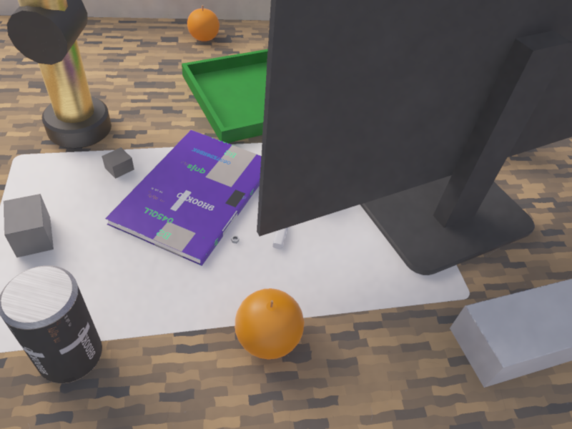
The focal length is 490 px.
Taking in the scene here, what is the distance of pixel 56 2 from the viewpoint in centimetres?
60.1

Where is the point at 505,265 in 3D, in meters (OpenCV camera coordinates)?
(0.295, 0.069, 0.657)

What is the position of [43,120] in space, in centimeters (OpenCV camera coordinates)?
(-35.9, -13.9, 72.4)

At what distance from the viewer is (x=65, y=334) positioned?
1.448 ft

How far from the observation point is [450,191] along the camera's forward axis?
646 mm

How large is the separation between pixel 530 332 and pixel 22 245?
593mm

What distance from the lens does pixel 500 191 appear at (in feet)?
2.422

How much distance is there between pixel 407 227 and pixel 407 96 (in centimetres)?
23.8

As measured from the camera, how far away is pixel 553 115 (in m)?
0.646

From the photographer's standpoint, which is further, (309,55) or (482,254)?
(482,254)

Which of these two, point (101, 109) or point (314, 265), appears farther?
point (101, 109)

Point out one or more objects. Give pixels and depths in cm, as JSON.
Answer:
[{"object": "plug", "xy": [279, 239], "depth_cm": 63.9}, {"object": "monitor", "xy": [411, 116], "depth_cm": 51.1}, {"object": "book", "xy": [190, 196], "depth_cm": 67.4}, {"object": "can", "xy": [51, 323], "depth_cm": 42.0}]

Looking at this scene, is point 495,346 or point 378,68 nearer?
point 378,68

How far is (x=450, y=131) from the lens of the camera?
563 millimetres

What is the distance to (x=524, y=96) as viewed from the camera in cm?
53.1

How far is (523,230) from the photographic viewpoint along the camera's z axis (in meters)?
0.689

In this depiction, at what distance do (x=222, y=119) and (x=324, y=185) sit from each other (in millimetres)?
343

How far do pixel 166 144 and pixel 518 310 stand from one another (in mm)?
540
